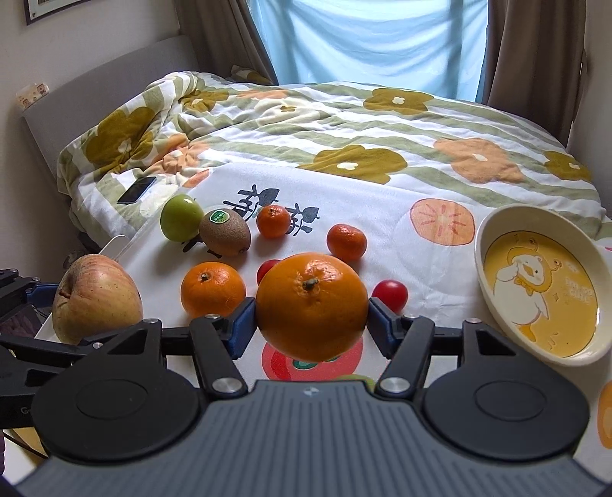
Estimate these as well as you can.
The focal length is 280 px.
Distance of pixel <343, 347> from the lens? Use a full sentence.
The distance between the camera and pixel <343, 347> comes out to 11.9 cm.
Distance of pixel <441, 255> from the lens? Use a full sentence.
The distance between the camera and pixel <441, 255> comes out to 27.2 cm.
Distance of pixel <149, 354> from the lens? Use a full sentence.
The distance between the camera and pixel <149, 354> comes out to 6.7 cm.
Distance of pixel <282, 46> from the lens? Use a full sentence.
The distance between the camera and pixel <282, 46> comes out to 137.8 cm.
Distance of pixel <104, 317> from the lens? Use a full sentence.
The distance between the camera and pixel <104, 317> comes out to 12.6 cm.
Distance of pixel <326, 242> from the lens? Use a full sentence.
The distance between the camera and pixel <326, 242> comes out to 27.6 cm.
